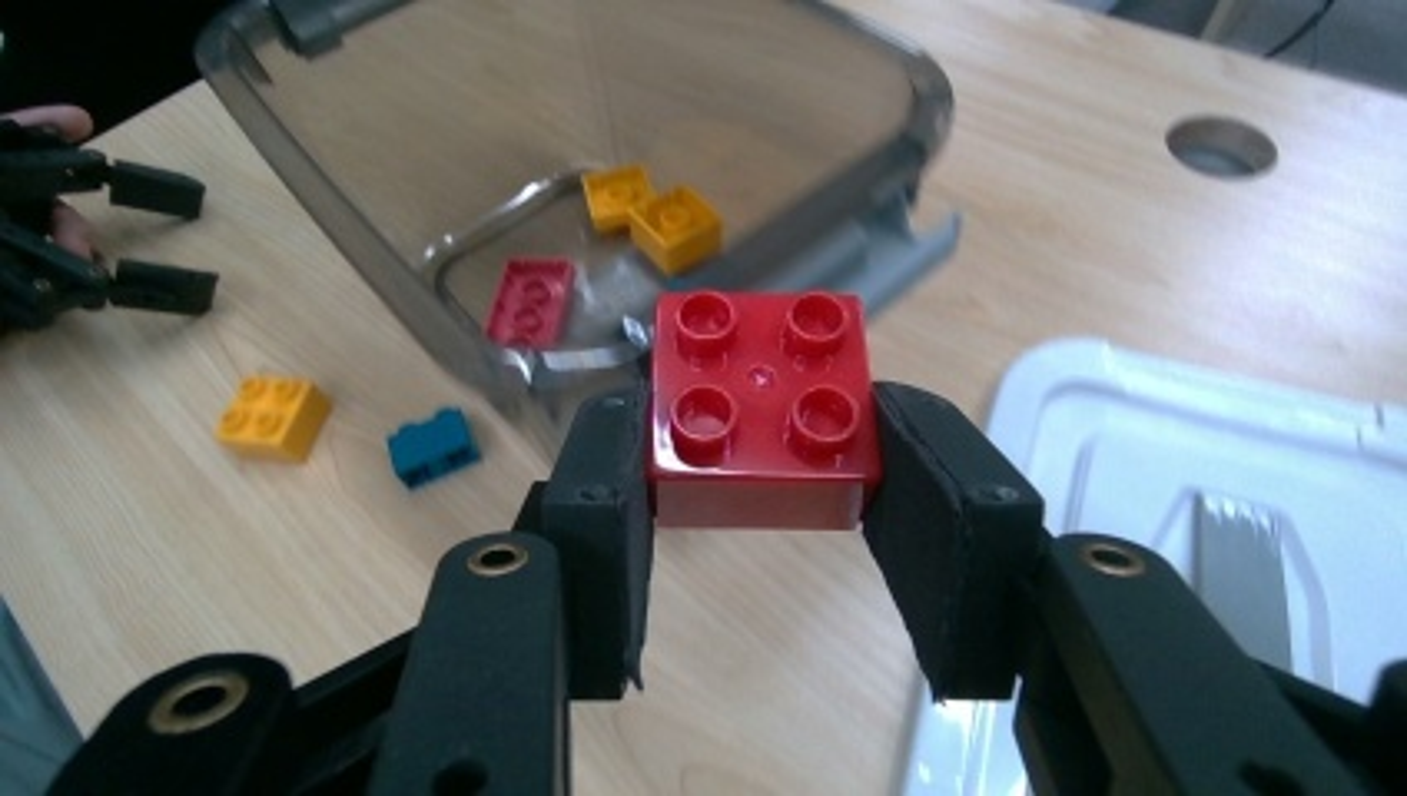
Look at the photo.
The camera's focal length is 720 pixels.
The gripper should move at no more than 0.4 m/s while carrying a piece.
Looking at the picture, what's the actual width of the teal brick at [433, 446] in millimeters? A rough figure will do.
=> 32 mm.
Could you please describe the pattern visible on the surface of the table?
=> Light wood grain
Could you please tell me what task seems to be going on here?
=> Putting toy bricks into a container
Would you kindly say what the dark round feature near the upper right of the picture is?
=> It is a round hole in the tabletop.
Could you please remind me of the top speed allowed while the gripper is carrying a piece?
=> 0.4 m/s
